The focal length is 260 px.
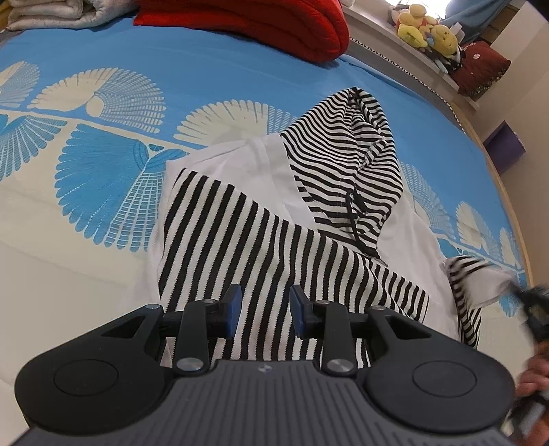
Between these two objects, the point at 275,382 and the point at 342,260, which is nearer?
the point at 275,382

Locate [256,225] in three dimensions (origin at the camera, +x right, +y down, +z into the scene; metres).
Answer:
(-0.013, -0.004, 0.277)

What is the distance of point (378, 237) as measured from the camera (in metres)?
0.359

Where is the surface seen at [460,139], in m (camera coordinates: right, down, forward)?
(0.803, -0.374, 0.780)

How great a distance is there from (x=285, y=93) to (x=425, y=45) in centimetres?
102.0

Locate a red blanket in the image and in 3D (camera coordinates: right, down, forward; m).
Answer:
(260, 17), at (-0.018, -0.514, 0.458)

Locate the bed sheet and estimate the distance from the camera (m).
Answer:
[102,191], 0.251 m

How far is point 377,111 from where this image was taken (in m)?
0.478

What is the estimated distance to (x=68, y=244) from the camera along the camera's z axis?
0.212 m

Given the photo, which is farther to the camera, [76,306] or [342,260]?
[342,260]

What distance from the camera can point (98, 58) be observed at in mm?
345

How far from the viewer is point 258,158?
1.118 ft

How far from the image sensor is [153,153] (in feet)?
0.973

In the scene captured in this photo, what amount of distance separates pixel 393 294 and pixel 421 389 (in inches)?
12.41

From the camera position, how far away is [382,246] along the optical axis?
354 millimetres

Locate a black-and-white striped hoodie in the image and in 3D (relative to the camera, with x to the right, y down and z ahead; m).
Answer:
(274, 213), at (0.008, -0.020, 0.316)

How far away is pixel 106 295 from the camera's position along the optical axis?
0.208m

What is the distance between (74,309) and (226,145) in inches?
11.16

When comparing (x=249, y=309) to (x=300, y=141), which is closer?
(x=249, y=309)
